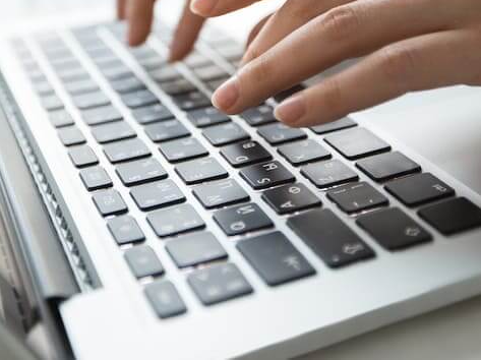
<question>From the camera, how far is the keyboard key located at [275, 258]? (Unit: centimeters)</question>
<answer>About 40.0 cm.</answer>
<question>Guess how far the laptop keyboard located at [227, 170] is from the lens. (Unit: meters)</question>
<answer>About 0.464 m.</answer>
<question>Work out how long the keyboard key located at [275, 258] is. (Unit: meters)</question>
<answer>About 0.026 m.</answer>
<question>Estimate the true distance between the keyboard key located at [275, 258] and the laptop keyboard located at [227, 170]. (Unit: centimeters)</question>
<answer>About 7.0 cm.</answer>
